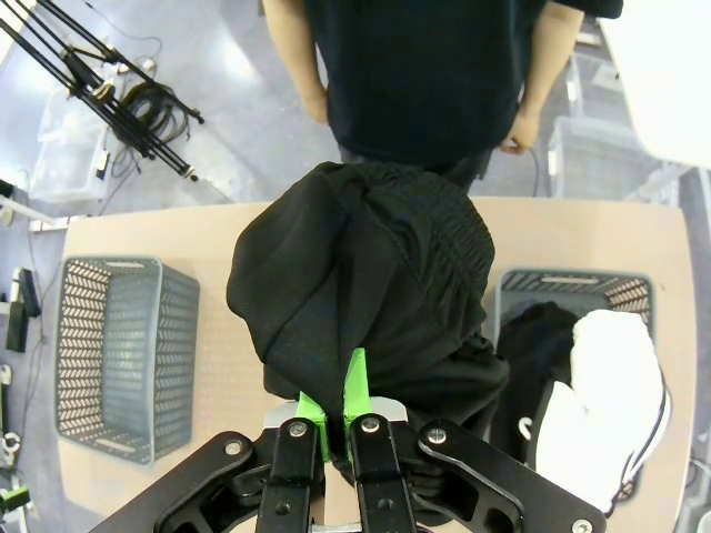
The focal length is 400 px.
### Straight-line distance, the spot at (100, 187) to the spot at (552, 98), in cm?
216.2

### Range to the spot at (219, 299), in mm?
621

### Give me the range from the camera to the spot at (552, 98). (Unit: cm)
151.7

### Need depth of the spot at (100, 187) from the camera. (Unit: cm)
169.0

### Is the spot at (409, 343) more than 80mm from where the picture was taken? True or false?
True.

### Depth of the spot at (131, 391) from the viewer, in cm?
61.3

